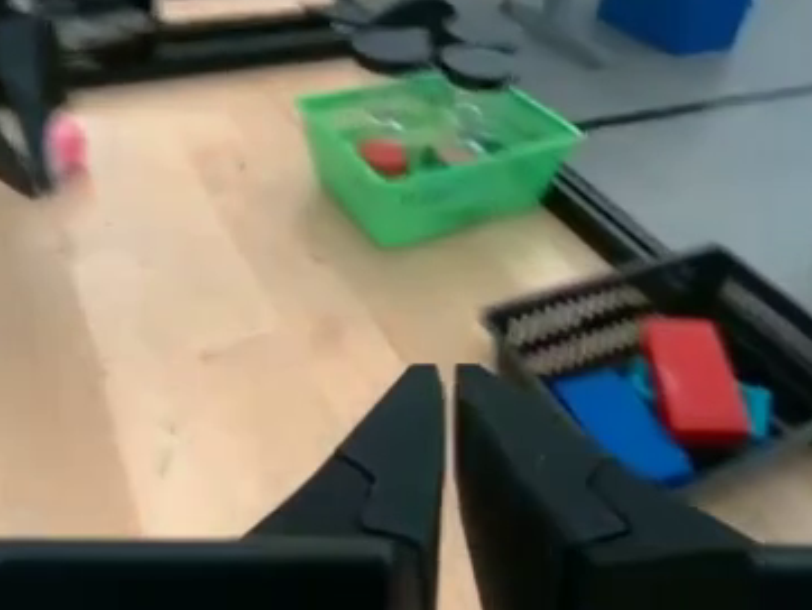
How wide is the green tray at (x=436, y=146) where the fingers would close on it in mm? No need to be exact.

98 millimetres.

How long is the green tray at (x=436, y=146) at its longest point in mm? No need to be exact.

165 millimetres.

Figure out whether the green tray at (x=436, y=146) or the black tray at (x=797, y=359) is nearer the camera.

The black tray.

